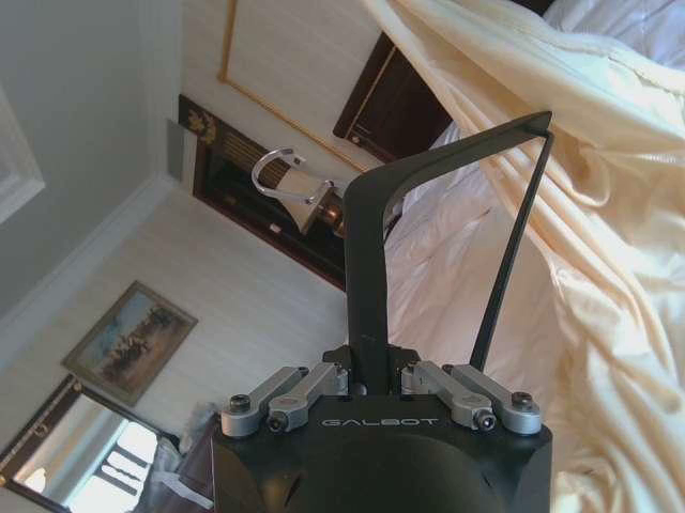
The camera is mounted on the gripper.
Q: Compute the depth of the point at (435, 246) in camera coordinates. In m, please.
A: 1.30 metres
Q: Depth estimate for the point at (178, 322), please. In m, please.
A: 3.49 metres
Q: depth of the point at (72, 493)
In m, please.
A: 2.78 metres
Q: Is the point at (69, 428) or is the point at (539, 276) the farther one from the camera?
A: the point at (69, 428)
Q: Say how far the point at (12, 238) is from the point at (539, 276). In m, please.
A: 3.05 metres
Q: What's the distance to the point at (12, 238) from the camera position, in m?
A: 2.59 metres
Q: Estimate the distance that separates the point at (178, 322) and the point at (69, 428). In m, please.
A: 1.03 metres
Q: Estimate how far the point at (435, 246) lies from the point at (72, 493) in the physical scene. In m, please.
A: 3.01 metres
